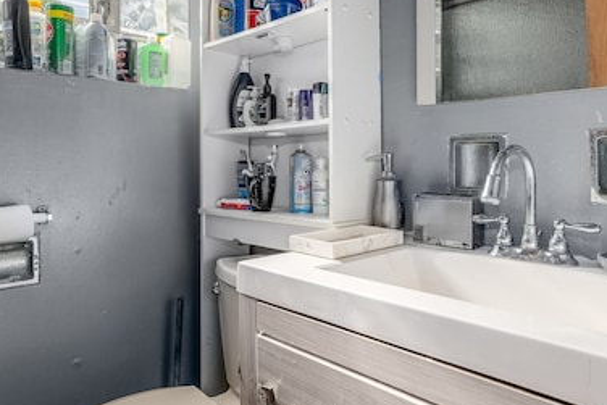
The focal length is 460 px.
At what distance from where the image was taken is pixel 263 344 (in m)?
0.89

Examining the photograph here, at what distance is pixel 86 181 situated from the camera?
4.63 feet

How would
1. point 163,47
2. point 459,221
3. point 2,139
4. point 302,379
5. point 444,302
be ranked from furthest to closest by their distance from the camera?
point 163,47, point 2,139, point 459,221, point 302,379, point 444,302

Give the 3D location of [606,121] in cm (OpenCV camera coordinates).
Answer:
(59, -16, 88)

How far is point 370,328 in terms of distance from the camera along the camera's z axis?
70 cm

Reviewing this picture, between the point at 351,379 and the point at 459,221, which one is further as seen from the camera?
the point at 459,221

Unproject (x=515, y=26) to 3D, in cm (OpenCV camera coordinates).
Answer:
(47, -39, 99)

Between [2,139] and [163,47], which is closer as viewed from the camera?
[2,139]

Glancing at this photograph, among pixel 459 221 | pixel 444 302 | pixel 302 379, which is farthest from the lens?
pixel 459 221

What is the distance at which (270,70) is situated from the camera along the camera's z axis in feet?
5.07

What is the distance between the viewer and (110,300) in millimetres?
1484

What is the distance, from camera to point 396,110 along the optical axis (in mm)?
1222

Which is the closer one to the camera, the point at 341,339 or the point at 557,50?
the point at 341,339

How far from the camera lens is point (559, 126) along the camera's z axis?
941mm

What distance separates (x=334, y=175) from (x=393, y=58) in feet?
1.19

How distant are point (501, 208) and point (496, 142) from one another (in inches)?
5.9

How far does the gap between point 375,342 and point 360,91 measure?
0.70 metres

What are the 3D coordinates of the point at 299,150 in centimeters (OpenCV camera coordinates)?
(-1, -16, 140)

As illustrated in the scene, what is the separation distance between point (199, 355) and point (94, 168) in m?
0.74

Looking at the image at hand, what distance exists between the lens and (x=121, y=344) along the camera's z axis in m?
1.52

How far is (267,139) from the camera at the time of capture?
1585 millimetres

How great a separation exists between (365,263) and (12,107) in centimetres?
105

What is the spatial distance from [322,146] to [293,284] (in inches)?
26.2
